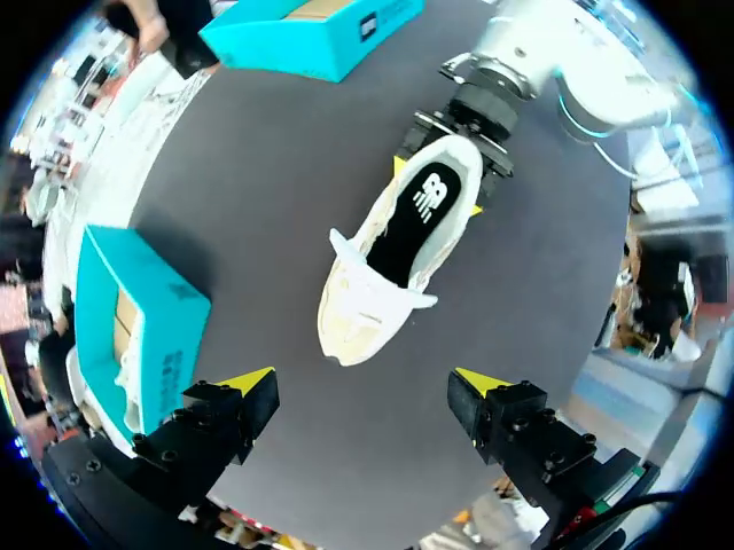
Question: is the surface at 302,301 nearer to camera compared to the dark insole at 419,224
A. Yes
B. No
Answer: B

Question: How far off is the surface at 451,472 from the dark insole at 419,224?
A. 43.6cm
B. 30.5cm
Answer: A

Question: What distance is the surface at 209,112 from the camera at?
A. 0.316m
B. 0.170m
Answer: A

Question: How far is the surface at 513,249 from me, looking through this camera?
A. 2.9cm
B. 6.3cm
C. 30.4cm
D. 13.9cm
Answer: C

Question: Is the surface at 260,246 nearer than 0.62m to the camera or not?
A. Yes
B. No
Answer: A

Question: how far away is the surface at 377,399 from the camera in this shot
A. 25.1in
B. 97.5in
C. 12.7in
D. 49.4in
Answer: C

